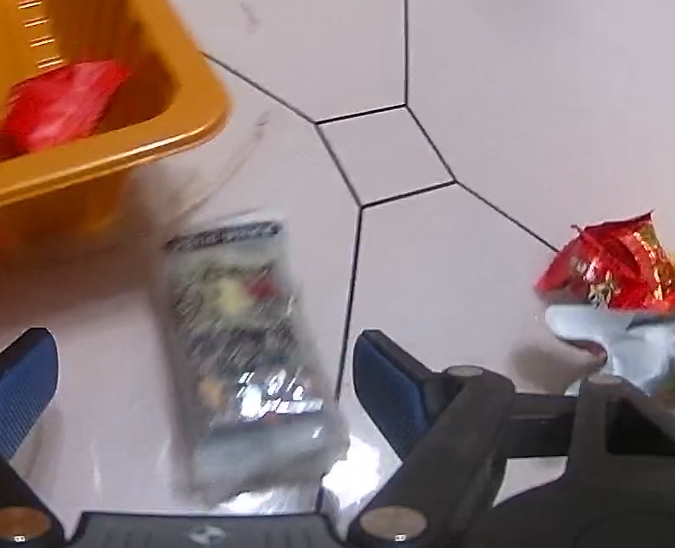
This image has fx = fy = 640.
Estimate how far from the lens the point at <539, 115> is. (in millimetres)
Around 294 millimetres.

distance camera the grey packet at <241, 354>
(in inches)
Around 7.1 inches.

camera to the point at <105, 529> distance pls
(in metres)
Around 0.061 metres.

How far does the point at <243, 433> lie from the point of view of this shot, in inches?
Around 6.9 inches.

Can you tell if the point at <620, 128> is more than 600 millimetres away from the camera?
No.

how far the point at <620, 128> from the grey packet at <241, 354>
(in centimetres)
Around 23.3 centimetres.

